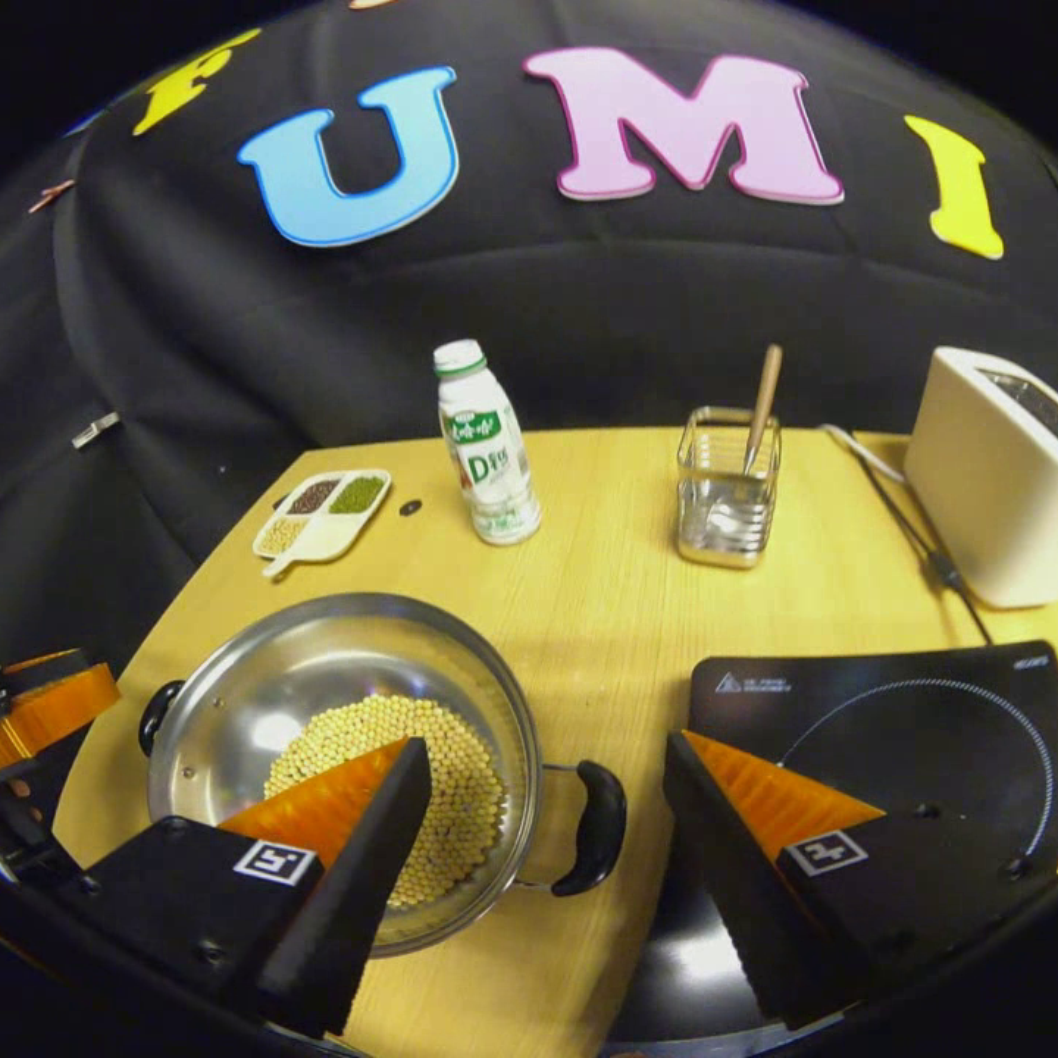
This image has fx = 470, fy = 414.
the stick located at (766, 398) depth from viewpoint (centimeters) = 35.8
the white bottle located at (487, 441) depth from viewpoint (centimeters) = 37.5
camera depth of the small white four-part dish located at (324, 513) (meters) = 0.526
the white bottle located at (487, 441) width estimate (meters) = 0.062
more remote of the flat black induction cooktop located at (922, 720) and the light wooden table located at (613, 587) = light wooden table
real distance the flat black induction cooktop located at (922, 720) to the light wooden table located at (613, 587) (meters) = 0.265
